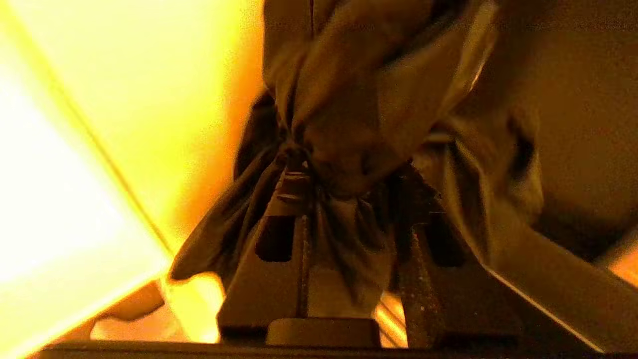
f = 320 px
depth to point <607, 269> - 377 millimeters.
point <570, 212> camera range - 384 millimeters.
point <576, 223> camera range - 385 millimeters.
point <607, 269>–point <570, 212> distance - 79 millimeters.
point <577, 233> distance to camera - 390 millimeters.
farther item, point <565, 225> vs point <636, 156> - Point <565, 225>.
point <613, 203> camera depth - 345 millimeters.
